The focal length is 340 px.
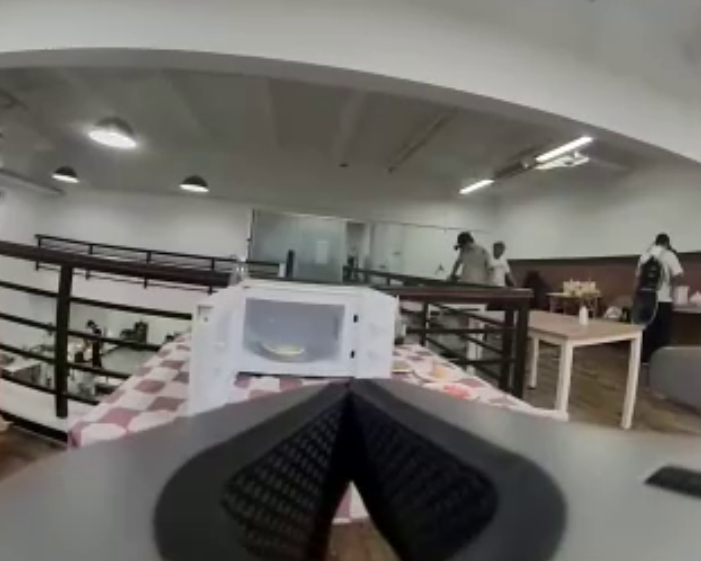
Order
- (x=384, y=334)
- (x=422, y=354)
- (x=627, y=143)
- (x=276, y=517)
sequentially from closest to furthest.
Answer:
(x=276, y=517), (x=384, y=334), (x=422, y=354), (x=627, y=143)

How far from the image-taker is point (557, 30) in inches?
72.35

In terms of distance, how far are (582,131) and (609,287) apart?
361.9 centimetres

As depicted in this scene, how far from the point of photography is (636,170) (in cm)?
416.9

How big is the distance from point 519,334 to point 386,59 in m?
1.780

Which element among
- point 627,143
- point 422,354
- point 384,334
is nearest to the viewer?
point 384,334

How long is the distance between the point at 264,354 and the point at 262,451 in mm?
958

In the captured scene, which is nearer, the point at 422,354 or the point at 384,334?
the point at 384,334

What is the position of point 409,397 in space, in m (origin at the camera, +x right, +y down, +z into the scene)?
(0.018, 0.036, 0.104)

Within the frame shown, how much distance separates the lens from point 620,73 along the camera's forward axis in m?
1.961

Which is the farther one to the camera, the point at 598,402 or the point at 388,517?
the point at 598,402

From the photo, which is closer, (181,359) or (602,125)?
(181,359)

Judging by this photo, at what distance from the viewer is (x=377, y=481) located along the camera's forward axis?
10.3cm

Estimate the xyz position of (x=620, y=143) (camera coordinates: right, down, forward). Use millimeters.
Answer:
(2090, -958, 2079)

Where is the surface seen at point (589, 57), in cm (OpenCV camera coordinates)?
(182.9, -157.7, 190.2)

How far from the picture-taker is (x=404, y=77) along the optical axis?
5.492 ft

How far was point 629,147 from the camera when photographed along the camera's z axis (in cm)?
211.7

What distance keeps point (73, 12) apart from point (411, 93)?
219.9cm

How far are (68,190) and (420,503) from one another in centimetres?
690.9

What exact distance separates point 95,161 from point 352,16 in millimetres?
5343

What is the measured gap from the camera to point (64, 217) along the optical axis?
4762mm

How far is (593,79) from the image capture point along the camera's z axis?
191.6 centimetres

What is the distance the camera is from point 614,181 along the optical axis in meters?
4.487
